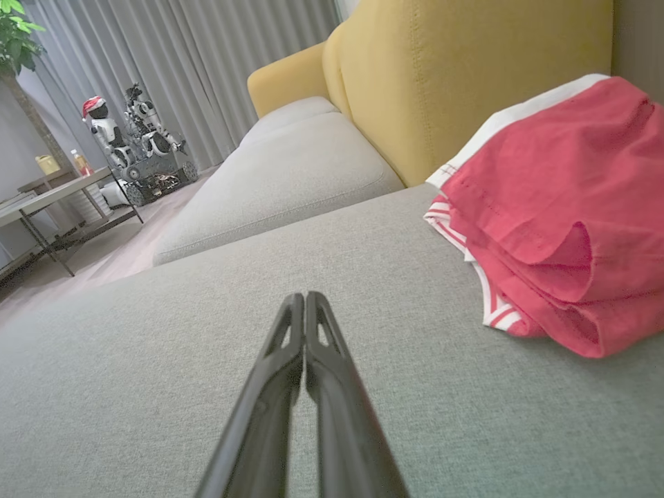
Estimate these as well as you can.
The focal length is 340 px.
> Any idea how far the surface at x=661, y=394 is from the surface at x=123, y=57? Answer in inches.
167.3
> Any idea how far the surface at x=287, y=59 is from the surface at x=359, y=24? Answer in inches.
85.3
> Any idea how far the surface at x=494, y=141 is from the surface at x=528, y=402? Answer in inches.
6.4
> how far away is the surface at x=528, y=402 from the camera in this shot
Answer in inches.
6.8
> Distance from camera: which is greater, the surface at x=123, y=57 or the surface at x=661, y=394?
surface at x=123, y=57
